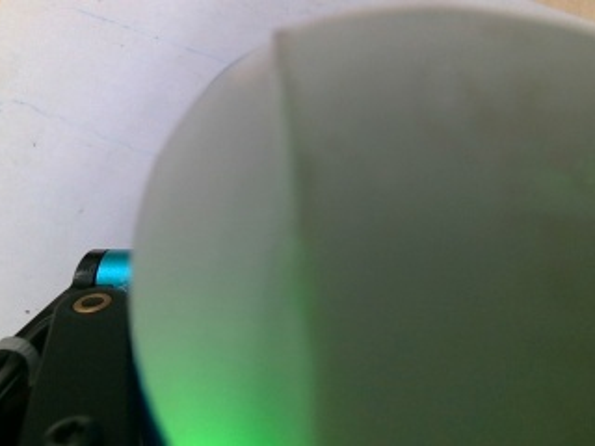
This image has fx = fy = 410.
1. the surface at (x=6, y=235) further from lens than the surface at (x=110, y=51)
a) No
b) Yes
a
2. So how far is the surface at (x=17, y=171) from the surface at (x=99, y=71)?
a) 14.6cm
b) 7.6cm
b
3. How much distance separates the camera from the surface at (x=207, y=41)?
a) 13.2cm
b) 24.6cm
b
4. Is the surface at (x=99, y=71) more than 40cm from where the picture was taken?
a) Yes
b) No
b
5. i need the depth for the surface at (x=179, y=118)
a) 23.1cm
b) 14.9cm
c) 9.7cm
a
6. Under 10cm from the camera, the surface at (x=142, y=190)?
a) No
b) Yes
a
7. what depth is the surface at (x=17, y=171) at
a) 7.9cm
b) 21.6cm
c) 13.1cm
b
